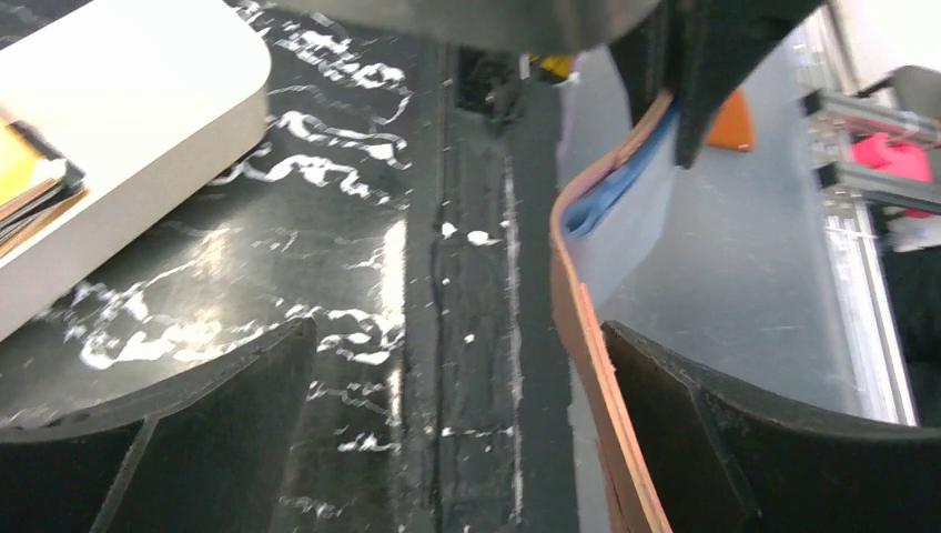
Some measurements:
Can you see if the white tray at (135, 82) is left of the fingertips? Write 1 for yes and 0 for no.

1

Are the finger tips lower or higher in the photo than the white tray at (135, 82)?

lower

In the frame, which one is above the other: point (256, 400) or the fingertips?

the fingertips

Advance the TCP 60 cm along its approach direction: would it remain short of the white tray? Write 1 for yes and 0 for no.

0

